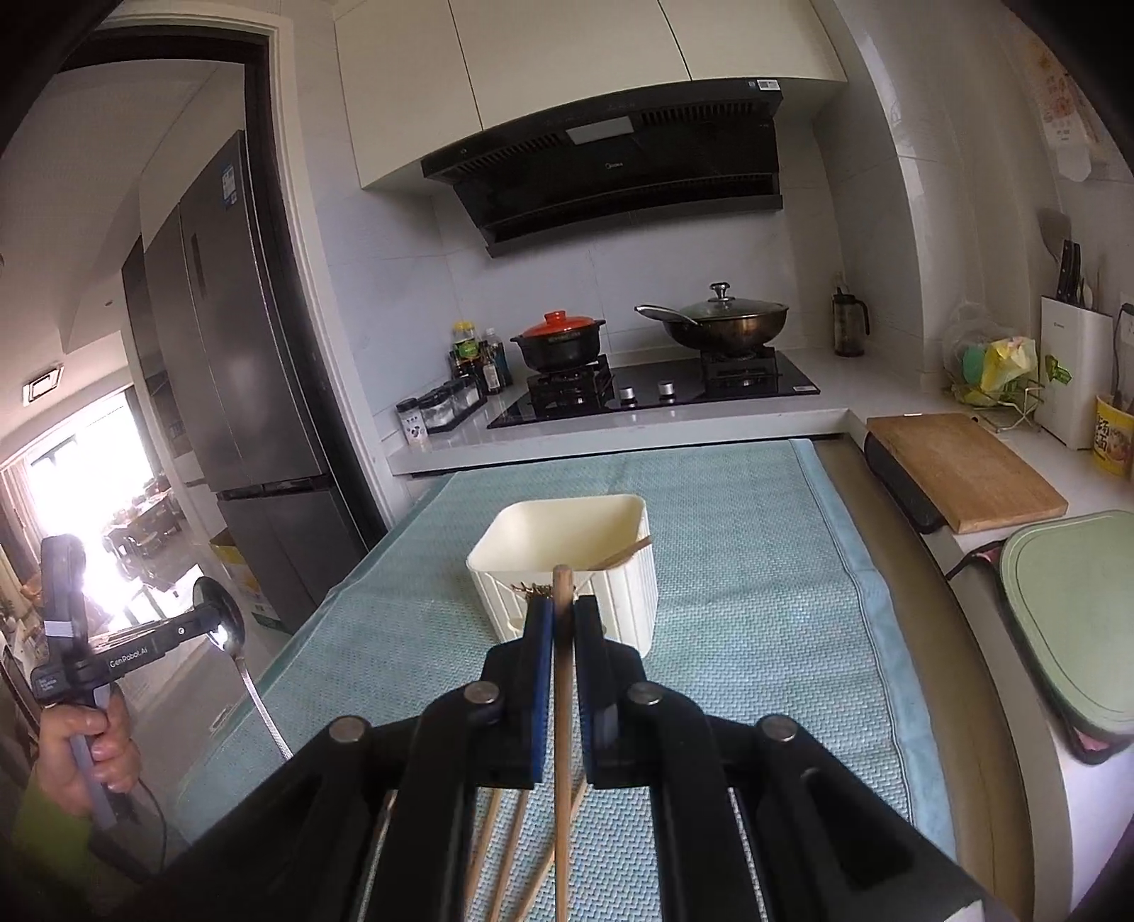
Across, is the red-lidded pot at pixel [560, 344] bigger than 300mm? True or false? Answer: False.
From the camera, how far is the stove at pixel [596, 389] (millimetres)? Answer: 1062mm.
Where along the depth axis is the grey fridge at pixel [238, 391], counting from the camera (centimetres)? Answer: 101.6cm.
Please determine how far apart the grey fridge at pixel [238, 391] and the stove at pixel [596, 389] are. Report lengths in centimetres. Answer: 105.3cm.
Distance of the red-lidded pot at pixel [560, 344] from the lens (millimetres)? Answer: 1028mm.
